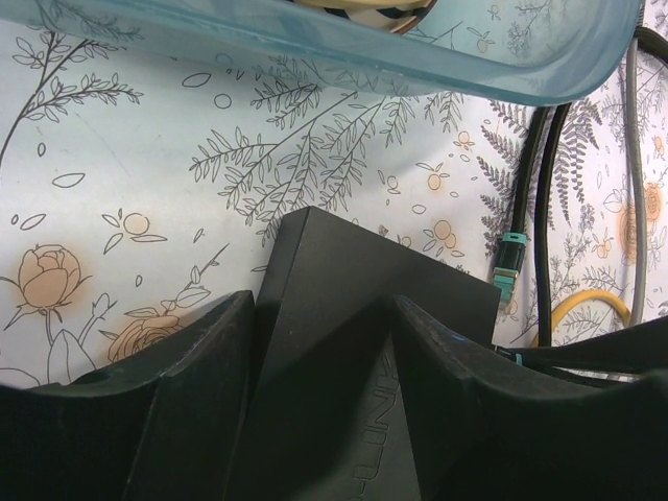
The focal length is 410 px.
Give the 3D distance separating the point at [576, 230] and the point at [468, 188]. Answer in millimeters. No need to be exact.
Answer:
103 millimetres
Say the depth of the point at [20, 161]. Answer in millimeters. No need to be exact.
Answer:
120 millimetres
Is the point at [213, 97] less than 300 millimetres from the camera? (Y/N)
Answer:
Y
What is the distance between the camera and the point at [468, 188]? Answer in millimeters. No need to be exact.
Answer:
214 millimetres
Which is farther out, the point at [666, 204] or the point at [196, 163]?
Answer:
the point at [666, 204]
